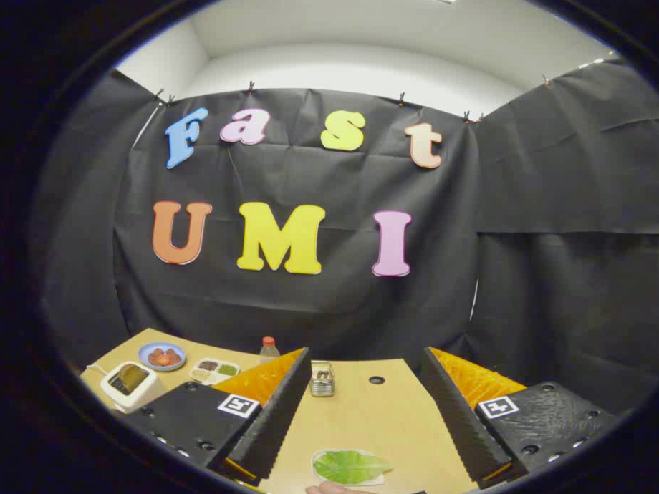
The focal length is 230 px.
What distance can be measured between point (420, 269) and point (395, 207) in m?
0.333

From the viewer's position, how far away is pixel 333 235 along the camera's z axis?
0.940 metres

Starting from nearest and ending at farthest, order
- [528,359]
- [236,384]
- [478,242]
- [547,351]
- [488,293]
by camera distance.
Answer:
[236,384], [547,351], [528,359], [488,293], [478,242]

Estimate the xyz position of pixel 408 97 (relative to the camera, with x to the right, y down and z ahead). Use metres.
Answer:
(0.354, -0.896, 0.898)

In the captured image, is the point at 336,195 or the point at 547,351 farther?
the point at 336,195

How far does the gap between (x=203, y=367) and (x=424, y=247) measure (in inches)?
41.46

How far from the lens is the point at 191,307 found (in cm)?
86.6

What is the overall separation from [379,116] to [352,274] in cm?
85.8

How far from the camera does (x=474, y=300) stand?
88.8 centimetres

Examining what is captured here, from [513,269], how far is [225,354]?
3.960 ft

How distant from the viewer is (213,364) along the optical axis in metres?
0.639

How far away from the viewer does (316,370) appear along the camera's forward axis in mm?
606

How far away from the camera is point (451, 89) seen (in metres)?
0.893

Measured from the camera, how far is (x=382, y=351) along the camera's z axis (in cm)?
95.1

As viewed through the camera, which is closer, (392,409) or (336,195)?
(392,409)

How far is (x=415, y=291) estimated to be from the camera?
94.6cm

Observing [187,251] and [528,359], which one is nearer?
[528,359]

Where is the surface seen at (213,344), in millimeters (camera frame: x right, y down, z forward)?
(-565, 494, 870)

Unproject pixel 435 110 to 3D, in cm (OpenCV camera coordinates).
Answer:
(50.5, -83.6, 91.1)

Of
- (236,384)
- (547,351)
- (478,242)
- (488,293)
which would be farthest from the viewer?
(478,242)

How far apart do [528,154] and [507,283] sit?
615 millimetres

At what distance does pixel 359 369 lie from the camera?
0.731m

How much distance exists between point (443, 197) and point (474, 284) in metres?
0.493
